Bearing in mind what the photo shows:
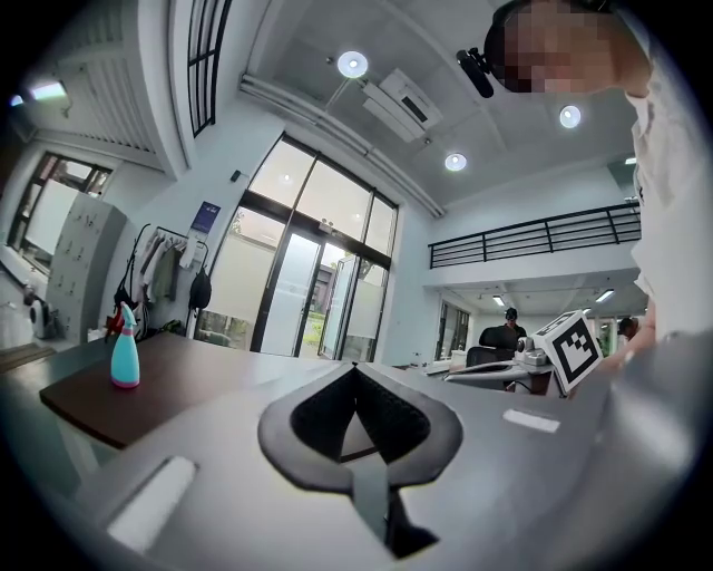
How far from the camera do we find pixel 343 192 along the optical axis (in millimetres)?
3569

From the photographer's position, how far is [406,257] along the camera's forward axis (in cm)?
414.1

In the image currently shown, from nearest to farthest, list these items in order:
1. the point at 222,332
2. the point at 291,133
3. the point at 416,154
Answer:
the point at 222,332 → the point at 291,133 → the point at 416,154

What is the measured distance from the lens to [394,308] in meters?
3.79

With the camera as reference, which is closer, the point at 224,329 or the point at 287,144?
the point at 224,329

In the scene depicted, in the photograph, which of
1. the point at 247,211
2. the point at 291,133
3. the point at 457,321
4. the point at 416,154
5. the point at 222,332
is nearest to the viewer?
the point at 222,332

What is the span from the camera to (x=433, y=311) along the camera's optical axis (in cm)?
473.6

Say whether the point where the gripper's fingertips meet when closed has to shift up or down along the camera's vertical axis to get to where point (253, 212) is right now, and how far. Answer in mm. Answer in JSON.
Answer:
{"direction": "up", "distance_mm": 1217}

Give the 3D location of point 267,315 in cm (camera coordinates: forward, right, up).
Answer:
(252.8, -143.8, -53.9)

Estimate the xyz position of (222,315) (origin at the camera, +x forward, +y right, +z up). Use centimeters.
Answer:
(214.2, -203.6, -50.4)

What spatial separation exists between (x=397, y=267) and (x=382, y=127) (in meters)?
3.55

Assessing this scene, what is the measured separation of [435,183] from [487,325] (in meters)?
5.82

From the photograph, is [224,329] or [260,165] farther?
[260,165]

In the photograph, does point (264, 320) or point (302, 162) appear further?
point (302, 162)

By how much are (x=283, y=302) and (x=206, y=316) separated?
1231mm

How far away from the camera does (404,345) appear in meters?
3.90

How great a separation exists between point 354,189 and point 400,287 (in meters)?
2.60

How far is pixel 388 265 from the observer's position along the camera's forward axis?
4.10 metres

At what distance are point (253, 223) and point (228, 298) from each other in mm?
1266

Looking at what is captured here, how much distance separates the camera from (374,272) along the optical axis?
394.7 centimetres

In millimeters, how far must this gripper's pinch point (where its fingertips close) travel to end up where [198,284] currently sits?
2332

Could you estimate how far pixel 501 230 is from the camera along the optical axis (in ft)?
10.37

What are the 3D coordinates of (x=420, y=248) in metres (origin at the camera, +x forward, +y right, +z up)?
(4.531, 1.787, 0.946)

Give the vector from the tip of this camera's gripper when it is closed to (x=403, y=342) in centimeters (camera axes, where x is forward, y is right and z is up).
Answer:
(377.4, 113.0, -143.0)

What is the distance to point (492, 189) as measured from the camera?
3.59 metres

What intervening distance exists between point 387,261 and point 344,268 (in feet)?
3.50

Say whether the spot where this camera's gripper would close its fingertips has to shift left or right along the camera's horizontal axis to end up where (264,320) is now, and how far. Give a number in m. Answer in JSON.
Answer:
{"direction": "left", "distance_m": 1.490}
